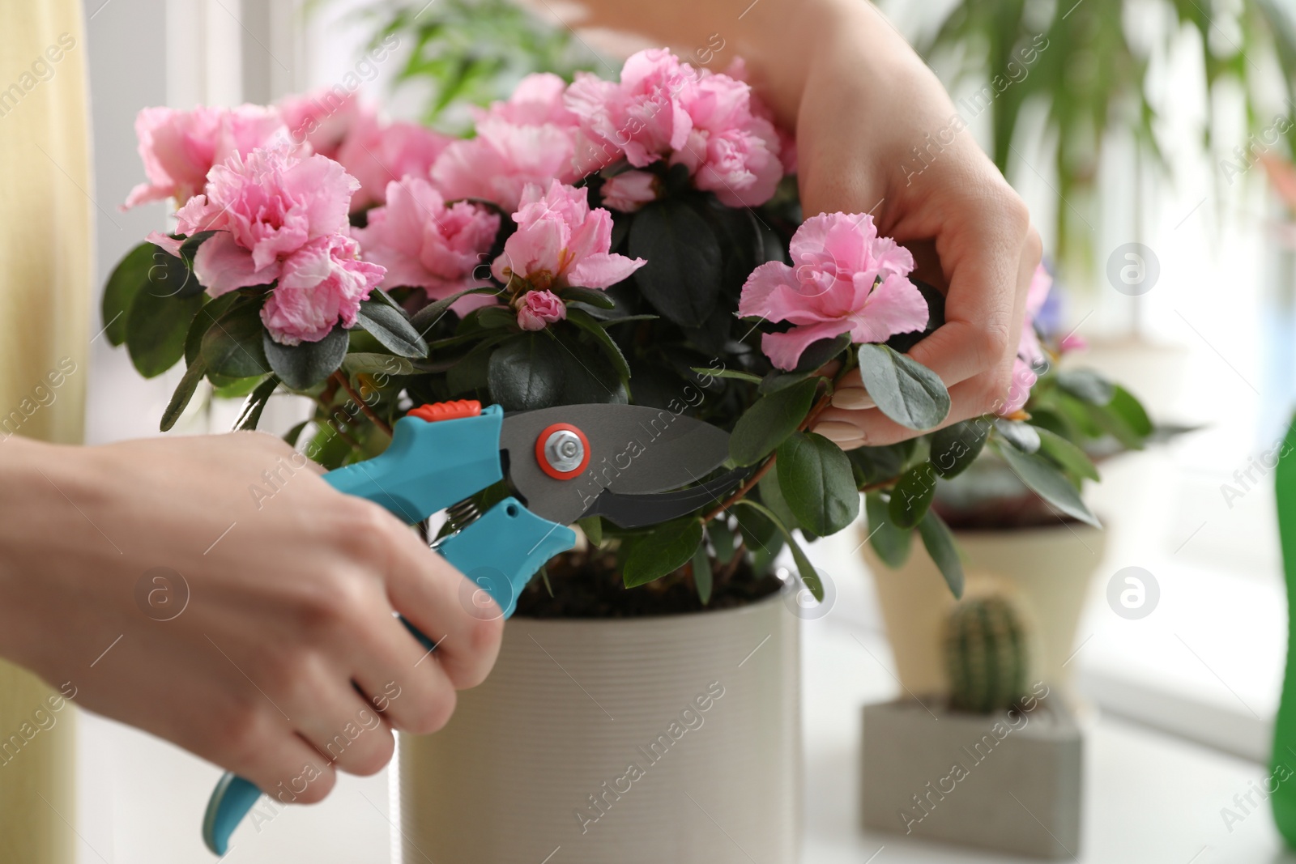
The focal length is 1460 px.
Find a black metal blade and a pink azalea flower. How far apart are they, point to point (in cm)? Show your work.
Black metal blade: pixel (612, 456), depth ~ 48.1 cm
Pink azalea flower: pixel (835, 287), depth ~ 47.0 cm
Gap in the image plane ~ 9.0 cm
Depth gap = 48.1 - 47.0 = 1.1 cm
Total distance = sqrt(gap in the image plane**2 + depth gap**2) = sqrt(9.0**2 + 1.1**2) = 9.1 cm
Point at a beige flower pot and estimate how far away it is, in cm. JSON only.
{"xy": [991, 570], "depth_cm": 84.0}
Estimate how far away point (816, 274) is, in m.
0.47
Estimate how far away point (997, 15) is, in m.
1.09
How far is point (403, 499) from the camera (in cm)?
45.1
